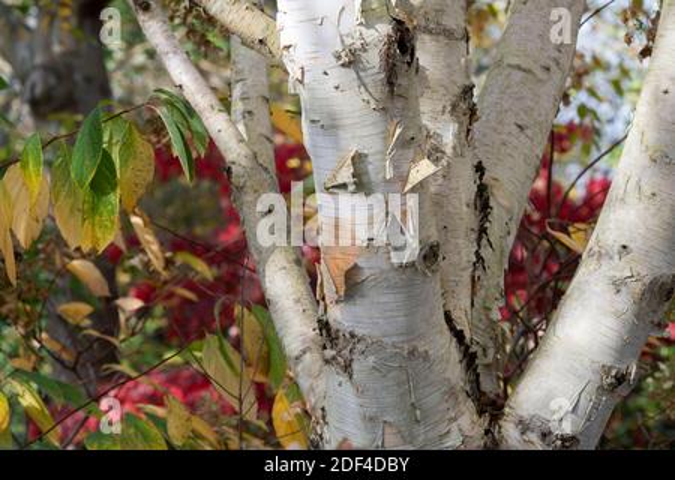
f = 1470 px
camera to the green leaf near (66,200) distance pls
Measure in cm. In camera coordinates, the green leaf near (66,200) has a depth of 119.8cm.
How much is the distance from the green leaf near (66,200) to the surface at (573,9)? Measure in cm. A straight line from the green leaf near (66,200) to the surface at (573,9) would be 46.7cm long.
Are the camera and the surface at (573,9) separated by more than 58cm? Answer yes or no. Yes
I need to know if the surface at (288,396) is closer than 80cm to the camera. Answer yes or no. No
In this picture, how far from the camera is the surface at (389,80)? Measure in cm. The distance from the camera to the surface at (389,80) comes out to 100.2cm.
Camera distance of the surface at (444,408)? Measure in cm. The estimated depth of the surface at (444,408) from the camera is 106.5cm.
How distant is the surface at (389,80) from the surface at (288,396)? Measure in cm. Between the surface at (288,396) and the surface at (389,80), the distance is 49.0cm.
